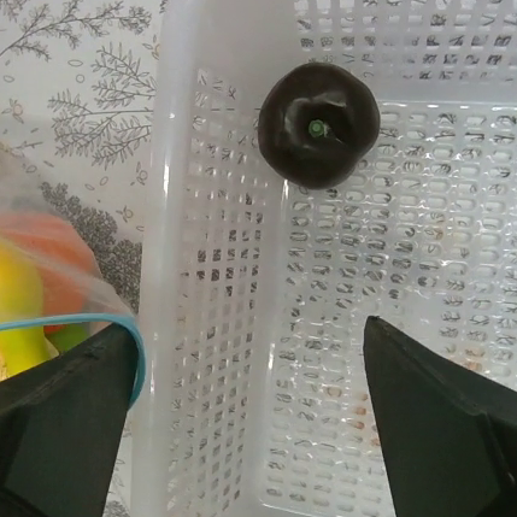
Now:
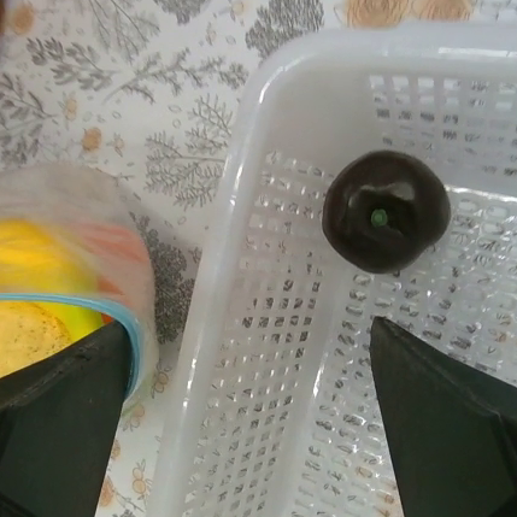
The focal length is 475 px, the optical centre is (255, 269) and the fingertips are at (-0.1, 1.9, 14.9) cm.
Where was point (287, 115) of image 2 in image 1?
[213, 29]
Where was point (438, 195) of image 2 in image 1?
[368, 99]
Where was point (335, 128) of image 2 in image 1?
[259, 46]
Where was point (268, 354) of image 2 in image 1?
[223, 307]
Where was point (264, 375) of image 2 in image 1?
[223, 329]
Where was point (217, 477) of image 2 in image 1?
[195, 443]
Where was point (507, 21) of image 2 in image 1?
out of view
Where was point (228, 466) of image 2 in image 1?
[203, 428]
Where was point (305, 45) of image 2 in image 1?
out of view
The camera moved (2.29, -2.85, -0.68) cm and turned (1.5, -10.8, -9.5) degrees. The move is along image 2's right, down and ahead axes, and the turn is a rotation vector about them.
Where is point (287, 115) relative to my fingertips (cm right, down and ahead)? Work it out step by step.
Same point in image 1: (213, 29)
Lens distortion: small
With the camera's turn undone = (213, 29) rotated by (-1.5, 10.8, 9.5) degrees = (342, 46)
Parallax in y = 46 - 115 = -69 px
Pixels from centre = 46 - 269 = -223 px
Depth = (focal length * move down - pixels from centre * move ahead) / parallax = (475 * (-2.85) - (-223) * (-0.68)) / (-69) = (-1353.75 - 151.64) / (-69) = -1505.39 / (-69) = 21.8 cm
Right of the camera = (x - centre x) * depth / focal length = (287 - 255) * 21.8 / 475 = 1.5 cm
Down from the camera = (y - centre y) * depth / focal length = (115 - 269) * 21.8 / 475 = -7.1 cm
From the fingertips = (right, down, depth) - fingertips = (1.5, -7.1, 21.8) - (-0.1, 1.9, 14.9) = (1.6, -9.0, 6.9) cm
Is that point where the fingertips would close? no
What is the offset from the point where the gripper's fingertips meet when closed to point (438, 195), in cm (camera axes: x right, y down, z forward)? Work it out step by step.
Same point in image 1: (368, 99)
Lens distortion: small
With the camera's turn undone = (368, 99) rotated by (-1.5, 10.8, 9.5) degrees = (495, 131)
Parallax in y = 131 - 195 = -64 px
Pixels from centre = 131 - 269 = -138 px
Depth = (focal length * move down - pixels from centre * move ahead) / parallax = (475 * (-2.85) - (-138) * (-0.68)) / (-64) = (-1353.75 - 93.84) / (-64) = -1447.59 / (-64) = 22.6 cm
Right of the camera = (x - centre x) * depth / focal length = (438 - 255) * 22.6 / 475 = 8.7 cm
Down from the camera = (y - centre y) * depth / focal length = (195 - 269) * 22.6 / 475 = -3.5 cm
From the fingertips = (right, down, depth) - fingertips = (8.7, -3.5, 22.6) - (-0.1, 1.9, 14.9) = (8.8, -5.4, 7.7) cm
Is that point where the fingertips would close? no
